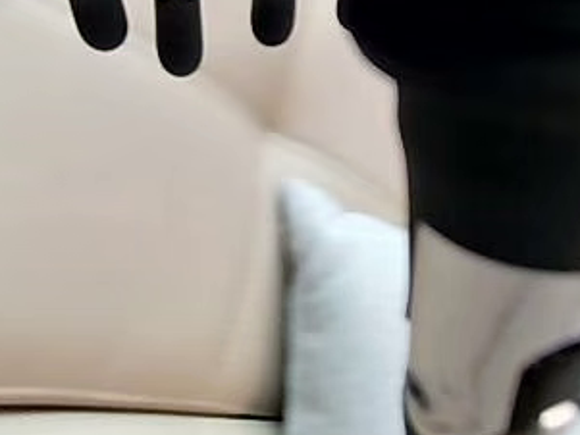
the surface at <561, 24>/the surface at <326, 366> closer to camera:
The surface at <561, 24>
viewer distance to the surface at <484, 189>:
7.2 cm
the surface at <157, 293> z distance from camera:
34.5 cm
the surface at <205, 318> camera range:
38.0 cm
